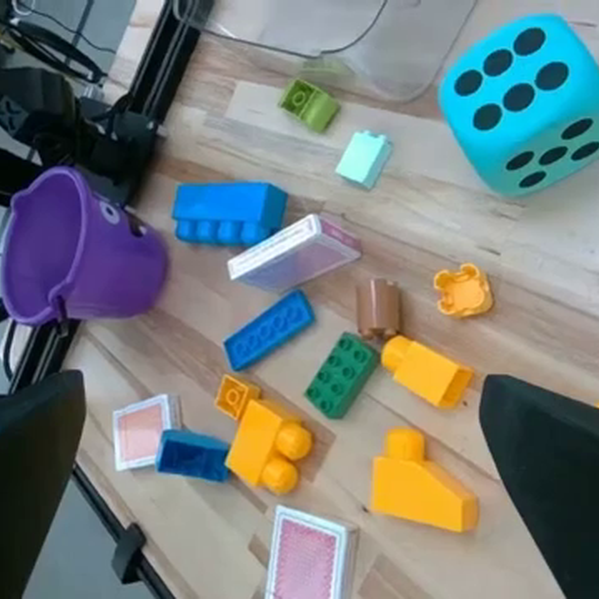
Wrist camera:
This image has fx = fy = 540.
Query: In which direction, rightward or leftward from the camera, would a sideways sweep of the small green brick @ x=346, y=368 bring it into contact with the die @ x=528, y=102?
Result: rightward
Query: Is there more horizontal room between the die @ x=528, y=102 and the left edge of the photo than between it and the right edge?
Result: yes
